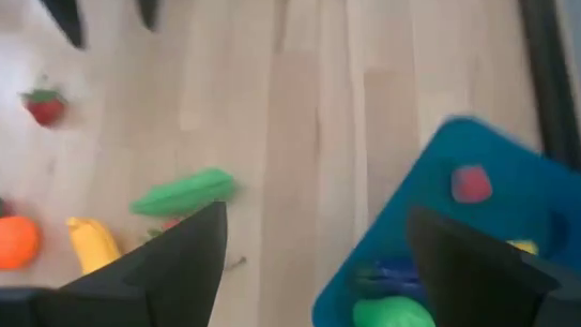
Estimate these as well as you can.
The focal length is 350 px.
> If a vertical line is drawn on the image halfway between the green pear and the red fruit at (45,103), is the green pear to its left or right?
Right
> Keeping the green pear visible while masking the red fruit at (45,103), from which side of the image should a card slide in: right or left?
Left
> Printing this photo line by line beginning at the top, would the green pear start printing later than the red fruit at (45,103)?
Yes
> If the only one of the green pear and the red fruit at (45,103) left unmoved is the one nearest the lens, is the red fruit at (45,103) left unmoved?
No
